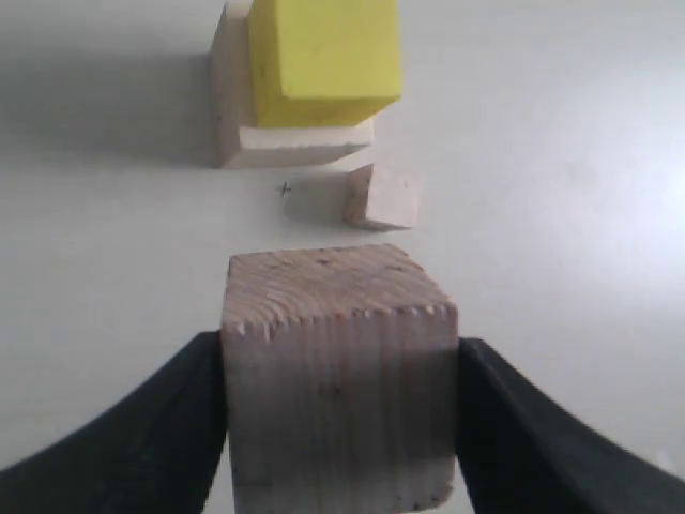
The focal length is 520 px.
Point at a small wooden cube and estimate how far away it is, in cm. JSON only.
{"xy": [338, 336], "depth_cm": 10.1}
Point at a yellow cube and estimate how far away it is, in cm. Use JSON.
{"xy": [324, 56], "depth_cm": 23.8}
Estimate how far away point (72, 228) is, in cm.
32.7
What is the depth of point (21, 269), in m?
0.32
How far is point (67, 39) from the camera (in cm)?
32.8
